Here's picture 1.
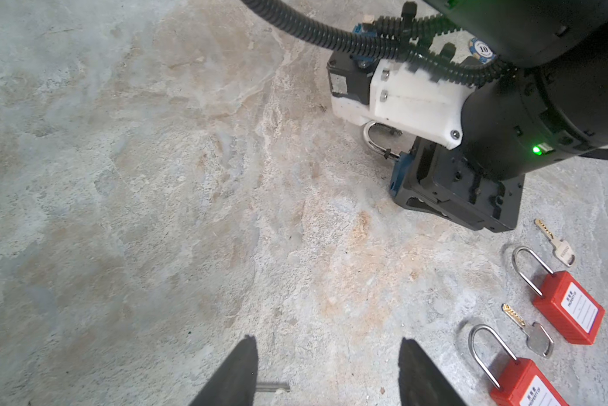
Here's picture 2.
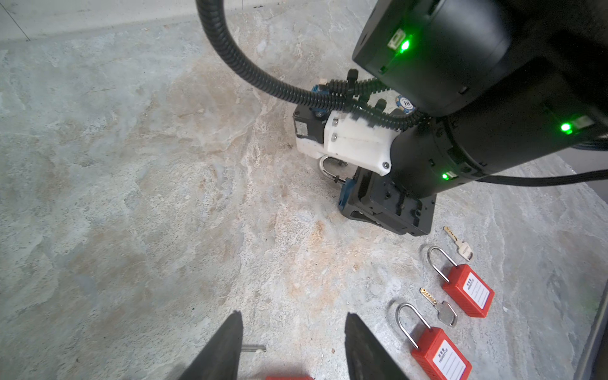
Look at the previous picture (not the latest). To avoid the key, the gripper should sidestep left.
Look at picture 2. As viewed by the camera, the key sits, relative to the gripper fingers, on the right.
